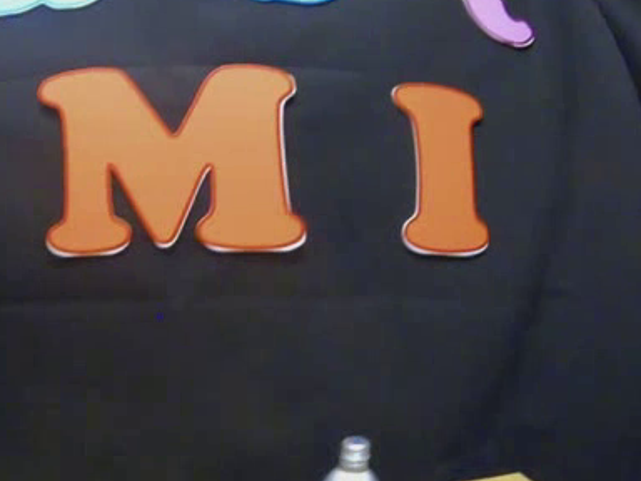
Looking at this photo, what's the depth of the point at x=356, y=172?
It's about 31 inches away.

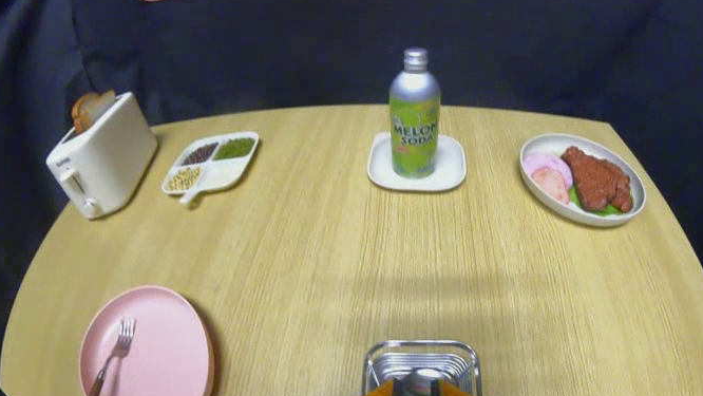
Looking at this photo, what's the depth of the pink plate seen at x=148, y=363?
It's about 12 inches away.

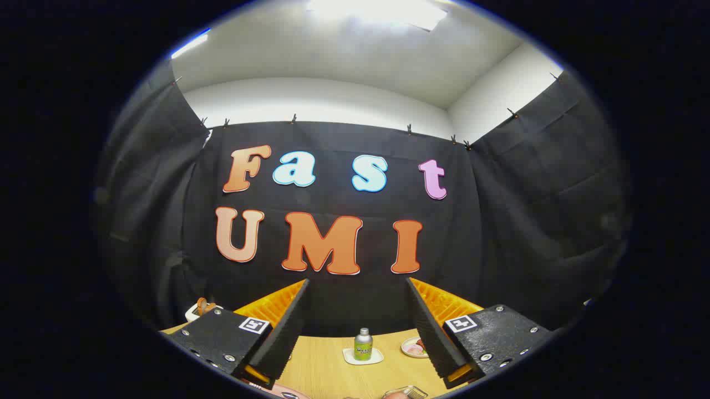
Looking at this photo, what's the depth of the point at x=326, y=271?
It's about 29 inches away.

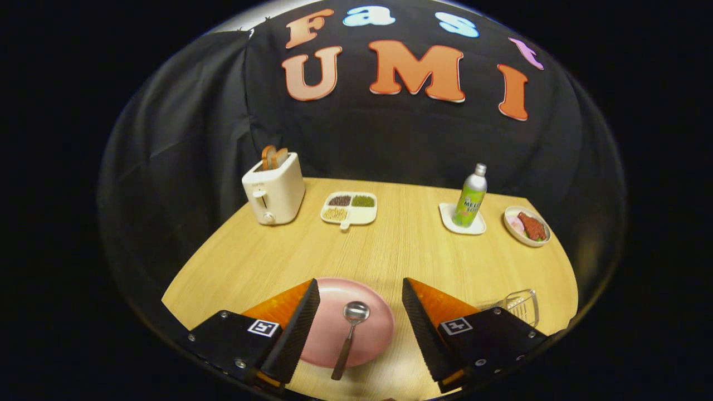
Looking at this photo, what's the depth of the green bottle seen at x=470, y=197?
It's about 16 inches away.

